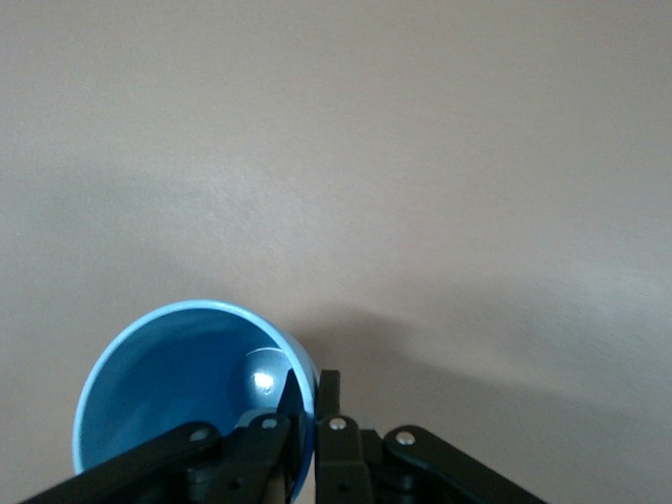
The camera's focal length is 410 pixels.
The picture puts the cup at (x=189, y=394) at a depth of 187 millimeters.
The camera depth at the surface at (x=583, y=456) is 226 millimeters.
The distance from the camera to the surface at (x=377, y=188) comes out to 243 millimeters.
